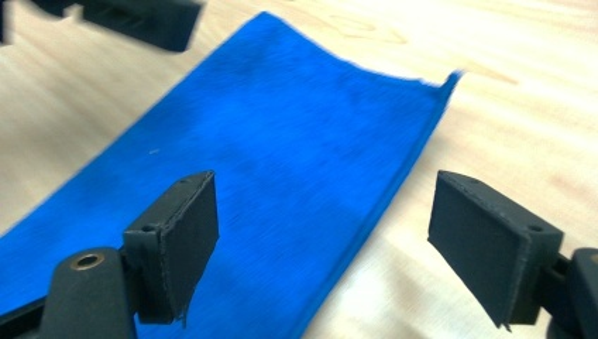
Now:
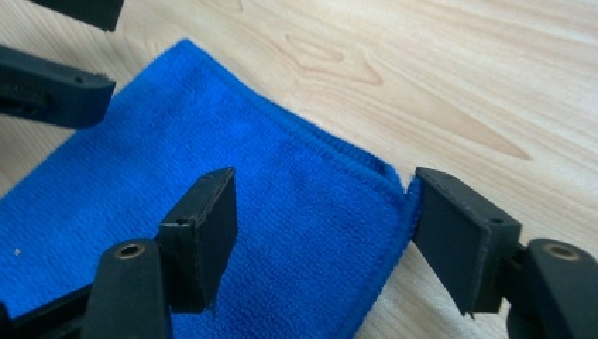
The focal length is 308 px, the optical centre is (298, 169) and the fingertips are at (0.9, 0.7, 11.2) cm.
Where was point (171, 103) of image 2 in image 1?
[256, 53]
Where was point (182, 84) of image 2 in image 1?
[264, 39]
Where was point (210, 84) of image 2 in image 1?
[284, 39]
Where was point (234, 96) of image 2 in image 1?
[302, 47]
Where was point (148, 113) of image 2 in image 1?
[240, 59]
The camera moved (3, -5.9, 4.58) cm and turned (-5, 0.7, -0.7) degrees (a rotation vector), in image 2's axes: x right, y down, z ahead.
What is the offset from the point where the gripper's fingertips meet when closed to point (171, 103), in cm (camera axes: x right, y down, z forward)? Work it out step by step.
In image 1: (256, 53)
Lens distortion: small
Without the rotation = (256, 53) rotated by (5, -0.7, 0.7) degrees = (252, 20)
Shift in y = 20 - 103 = -83 px
Pixels from centre = 20 - 169 = -149 px
Depth = (focal length × move down - pixels from centre × move ahead) / shift = (308 × (-5.9) - (-149) × 4.58) / (-83) = (-1817.2 - (-682.42)) / (-83) = -1134.78 / (-83) = 13.7 cm
Right of the camera = (x - centre x) × depth / focal length = (171 - 298) × 13.7 / 308 = -5.6 cm
Down from the camera = (y - centre y) × depth / focal length = (103 - 169) × 13.7 / 308 = -2.9 cm
From the fingertips = (right, down, depth) - fingertips = (-5.6, -2.9, 13.7) - (0.9, 0.7, 11.2) = (-6.5, -3.6, 2.5) cm
Would closing now pinch that exact spot? no
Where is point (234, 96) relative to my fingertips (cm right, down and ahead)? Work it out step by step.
In image 1: (302, 47)
Lens distortion: small
Without the rotation = (302, 47) rotated by (5, -0.7, 0.7) degrees = (300, 15)
Shift in y = 15 - 96 = -81 px
Pixels from centre = 15 - 169 = -154 px
Depth = (focal length × move down - pixels from centre × move ahead) / shift = (308 × (-5.9) - (-154) × 4.58) / (-81) = (-1817.2 - (-705.32)) / (-81) = -1111.88 / (-81) = 13.7 cm
Right of the camera = (x - centre x) × depth / focal length = (234 - 298) × 13.7 / 308 = -2.8 cm
Down from the camera = (y - centre y) × depth / focal length = (96 - 169) × 13.7 / 308 = -3.2 cm
From the fingertips = (right, down, depth) - fingertips = (-2.8, -3.2, 13.7) - (0.9, 0.7, 11.2) = (-3.7, -3.9, 2.5) cm
Would closing now pinch that exact spot? no
